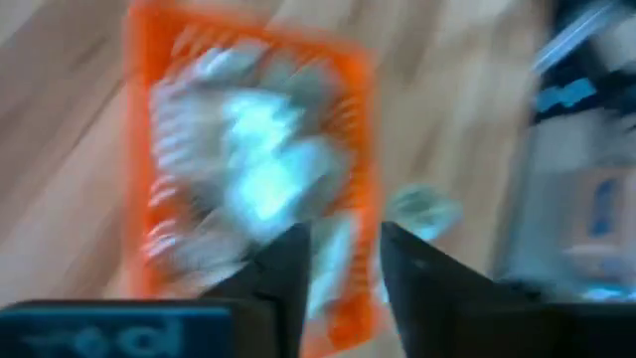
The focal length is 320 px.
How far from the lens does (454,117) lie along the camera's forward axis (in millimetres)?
307

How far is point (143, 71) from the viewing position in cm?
16.7

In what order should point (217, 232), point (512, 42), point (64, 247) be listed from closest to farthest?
point (64, 247), point (217, 232), point (512, 42)

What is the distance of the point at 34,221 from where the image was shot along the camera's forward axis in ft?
0.455

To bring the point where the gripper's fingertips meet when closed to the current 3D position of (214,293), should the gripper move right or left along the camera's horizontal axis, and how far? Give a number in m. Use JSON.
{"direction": "left", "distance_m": 0.030}

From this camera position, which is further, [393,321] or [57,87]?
[393,321]

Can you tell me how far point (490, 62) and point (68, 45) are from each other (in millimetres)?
371

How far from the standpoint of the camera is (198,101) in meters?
0.180

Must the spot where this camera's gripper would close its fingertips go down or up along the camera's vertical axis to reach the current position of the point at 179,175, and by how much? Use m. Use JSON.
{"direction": "up", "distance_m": 0.022}

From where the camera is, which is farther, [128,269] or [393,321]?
[393,321]

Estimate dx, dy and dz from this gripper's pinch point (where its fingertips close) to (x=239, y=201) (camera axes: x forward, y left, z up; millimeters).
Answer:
(74, 56, 8)

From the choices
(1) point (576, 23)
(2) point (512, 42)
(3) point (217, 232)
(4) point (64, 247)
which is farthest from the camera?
(1) point (576, 23)

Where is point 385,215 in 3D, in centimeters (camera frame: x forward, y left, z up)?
(24.9, -5.0, -2.6)

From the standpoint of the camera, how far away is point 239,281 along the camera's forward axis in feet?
0.215

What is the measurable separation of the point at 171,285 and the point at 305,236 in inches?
4.27

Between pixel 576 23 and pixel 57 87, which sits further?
pixel 576 23

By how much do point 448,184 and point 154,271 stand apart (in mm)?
245

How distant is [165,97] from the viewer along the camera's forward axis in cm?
17.2

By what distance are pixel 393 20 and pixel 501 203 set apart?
0.713 feet

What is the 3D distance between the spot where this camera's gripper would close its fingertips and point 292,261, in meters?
0.038

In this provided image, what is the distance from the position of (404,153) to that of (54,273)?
235mm

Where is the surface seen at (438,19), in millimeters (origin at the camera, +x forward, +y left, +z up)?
(306, -114, 156)

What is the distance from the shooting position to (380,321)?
0.239 metres

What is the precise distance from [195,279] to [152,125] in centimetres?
8.4

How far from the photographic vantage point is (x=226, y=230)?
0.180 meters

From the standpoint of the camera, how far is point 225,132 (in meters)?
0.184

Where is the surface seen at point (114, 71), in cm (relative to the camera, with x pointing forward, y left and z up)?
(16.0, 10.3, 5.6)
